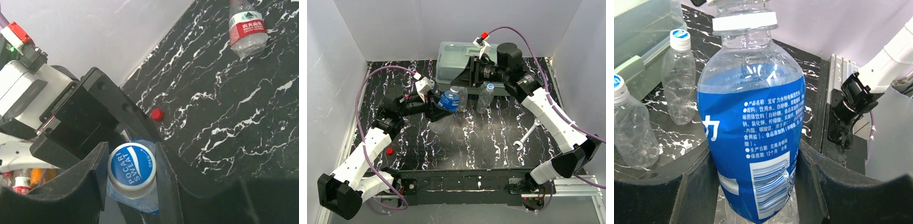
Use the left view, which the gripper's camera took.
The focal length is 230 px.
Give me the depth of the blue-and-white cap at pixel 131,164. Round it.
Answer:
Approximately 0.13 m.
